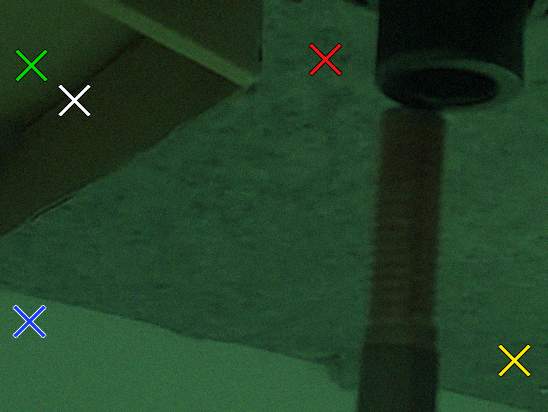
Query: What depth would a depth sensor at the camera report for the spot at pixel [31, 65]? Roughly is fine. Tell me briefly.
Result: 11 in from the camera.
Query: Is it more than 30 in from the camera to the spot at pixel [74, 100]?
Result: No
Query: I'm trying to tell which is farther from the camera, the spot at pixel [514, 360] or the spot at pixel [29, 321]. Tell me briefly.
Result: It's the spot at pixel [514, 360].
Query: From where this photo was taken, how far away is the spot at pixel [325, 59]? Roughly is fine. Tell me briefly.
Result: About 11 in from the camera.
